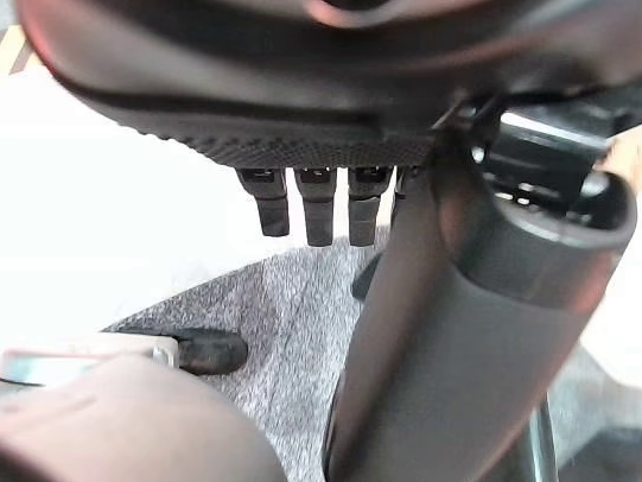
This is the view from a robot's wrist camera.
The surface at column 133, row 287 sits deeper in the scene than the surface at column 105, row 380, by 409 millimetres.
The photo places the surface at column 304, row 375 at a depth of 588 millimetres.
The estimated depth of the surface at column 255, row 340 from the camera is 580 millimetres.
